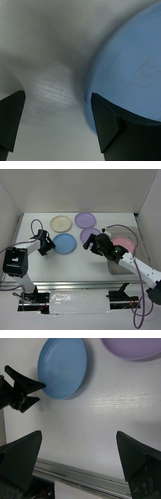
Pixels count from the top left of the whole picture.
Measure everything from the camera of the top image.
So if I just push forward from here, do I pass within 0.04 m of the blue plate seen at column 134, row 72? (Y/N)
N
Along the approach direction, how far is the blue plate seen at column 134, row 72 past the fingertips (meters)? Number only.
0.039
